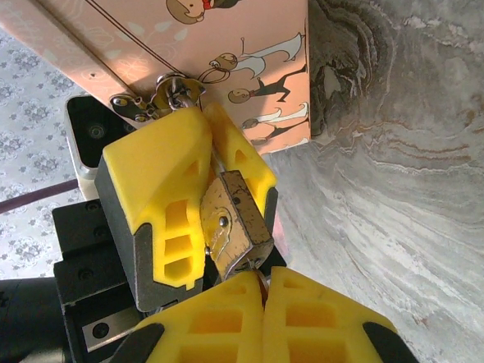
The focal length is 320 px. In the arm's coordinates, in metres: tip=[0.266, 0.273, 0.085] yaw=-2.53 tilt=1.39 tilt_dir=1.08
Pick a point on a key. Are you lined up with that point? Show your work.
Key: at (261, 273)
Spot straight below the gripper: (473, 240)
Error right in the image ~ -0.001 m
Error up in the image ~ 0.007 m (measured parallel to the ground, though from here the point appears below the landing spot)
Image right, in the arm's axes = (cos(yaw), sin(yaw)) = (cos(-2.53), sin(-2.53)) = (-0.819, -0.574)
Image up, in the arm's axes = (-sin(yaw), cos(yaw)) = (0.574, -0.819)
Move = error right * image right + error up * image up = -0.001 * (-0.819, -0.574) + 0.007 * (0.574, -0.819) = (0.005, -0.005) m
Goal = tip + move = (0.266, 0.273) + (0.005, -0.005) = (0.271, 0.268) m
Distance to move = sqrt(0.005**2 + (-0.005)**2) = 0.007 m
Lined up (within 0.02 m)? 0.007 < 0.02, so yes
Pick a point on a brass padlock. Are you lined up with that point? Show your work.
Brass padlock: at (234, 223)
Spot straight below the gripper: (473, 240)
Error right in the image ~ -0.015 m
Error up in the image ~ 0.013 m
Image right, in the arm's axes = (cos(yaw), sin(yaw)) = (cos(-2.53), sin(-2.53)) = (-0.819, -0.574)
Image up, in the arm's axes = (-sin(yaw), cos(yaw)) = (0.574, -0.819)
Move = error right * image right + error up * image up = -0.015 * (-0.819, -0.574) + 0.013 * (0.574, -0.819) = (0.020, -0.002) m
Goal = tip + move = (0.266, 0.273) + (0.020, -0.002) = (0.286, 0.271) m
Distance to move = sqrt(0.020**2 + (-0.002)**2) = 0.02010 m
Lined up (within 0.02 m)? 0.02010 >= 0.02, so no
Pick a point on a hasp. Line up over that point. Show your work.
Hasp: at (172, 96)
Spot straight below the gripper: (473, 240)
Error right in the image ~ -0.066 m
Error up in the image ~ 0.021 m
Image right, in the arm's axes = (cos(yaw), sin(yaw)) = (cos(-2.53), sin(-2.53)) = (-0.819, -0.574)
Image up, in the arm's axes = (-sin(yaw), cos(yaw)) = (0.574, -0.819)
Move = error right * image right + error up * image up = -0.066 * (-0.819, -0.574) + 0.021 * (0.574, -0.819) = (0.066, 0.021) m
Goal = tip + move = (0.266, 0.273) + (0.066, 0.021) = (0.332, 0.294) m
Distance to move = sqrt(0.066**2 + 0.021**2) = 0.069 m
Lined up already (within 0.02 m)? 0.069 >= 0.02, so no
